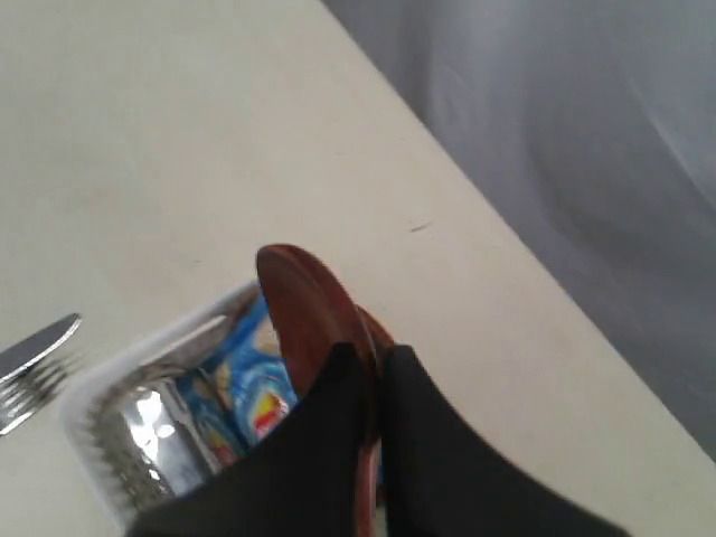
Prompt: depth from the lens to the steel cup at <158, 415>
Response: ~31.4 centimeters

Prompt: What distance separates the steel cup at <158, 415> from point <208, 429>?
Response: ~3.0 centimeters

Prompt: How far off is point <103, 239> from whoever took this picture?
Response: ~39.4 centimeters

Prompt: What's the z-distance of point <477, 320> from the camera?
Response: ~45.0 centimeters

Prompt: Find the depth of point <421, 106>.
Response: ~97.0 centimeters

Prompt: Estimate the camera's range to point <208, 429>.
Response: ~32.3 centimeters

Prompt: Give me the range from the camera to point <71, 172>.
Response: ~40.3 centimeters

